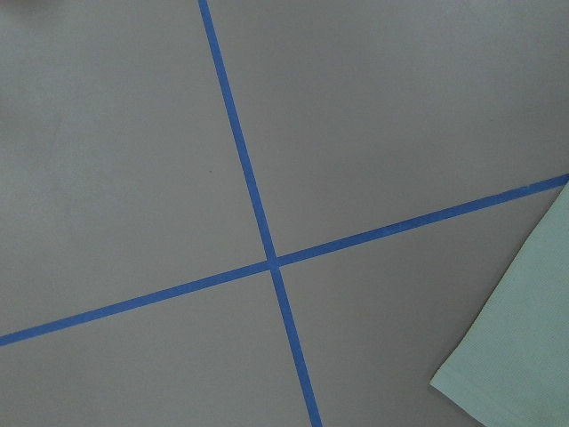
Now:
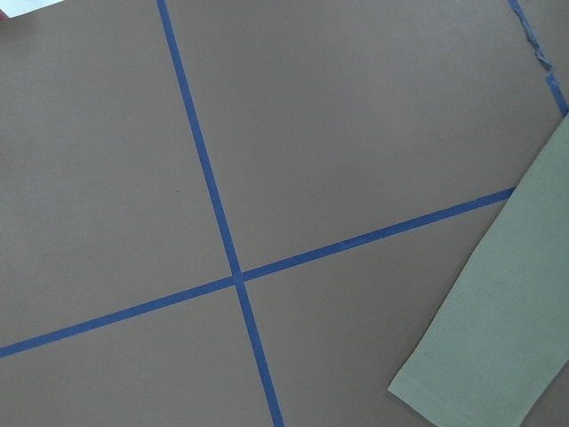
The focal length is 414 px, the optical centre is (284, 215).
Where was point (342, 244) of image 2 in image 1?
[384, 229]
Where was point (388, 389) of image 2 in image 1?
[431, 382]
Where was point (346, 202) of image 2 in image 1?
[389, 185]
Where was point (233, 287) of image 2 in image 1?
[268, 272]
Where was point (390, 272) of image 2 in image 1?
[435, 261]
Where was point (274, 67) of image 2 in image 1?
[314, 40]
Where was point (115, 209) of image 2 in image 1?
[146, 188]
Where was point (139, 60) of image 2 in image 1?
[171, 32]
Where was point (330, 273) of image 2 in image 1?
[370, 260]
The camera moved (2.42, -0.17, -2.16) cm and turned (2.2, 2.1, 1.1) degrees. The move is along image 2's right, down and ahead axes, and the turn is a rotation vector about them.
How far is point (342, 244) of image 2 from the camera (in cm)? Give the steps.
In image 1: (384, 229)
Lens distortion: small
Without the rotation = (384, 229) rotated by (-2.2, -2.1, -1.1) degrees = (369, 243)
Parallax in x = 369 − 342 = 27 px
Pixels from centre = 369 − 284 = 85 px
Depth = (focal length × move right − pixels from centre × move ahead) ÷ parallax = (414 × 2.42 − 85 × (-2.16)) ÷ 27 = (1001.88 − (-183.6)) ÷ 27 = 1185.48 ÷ 27 = 43.9 cm
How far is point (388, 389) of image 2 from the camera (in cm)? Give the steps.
In image 1: (431, 382)
Lens distortion: small
Without the rotation = (431, 382) rotated by (-2.2, -2.1, -1.1) degrees = (420, 396)
Parallax in x = 420 − 388 = 32 px
Pixels from centre = 420 − 284 = 136 px
Depth = (focal length × move right − pixels from centre × move ahead) ÷ parallax = (414 × 2.42 − 136 × (-2.16)) ÷ 32 = (1001.88 − (-293.76)) ÷ 32 = 1295.64 ÷ 32 = 40.5 cm
